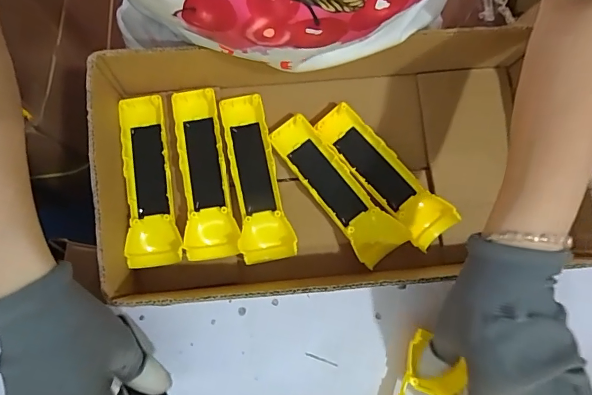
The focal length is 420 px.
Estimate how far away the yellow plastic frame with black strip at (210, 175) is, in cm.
40.2
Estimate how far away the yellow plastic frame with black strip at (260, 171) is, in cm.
41.0
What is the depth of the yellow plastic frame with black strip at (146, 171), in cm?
40.3
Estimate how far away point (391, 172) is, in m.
0.403
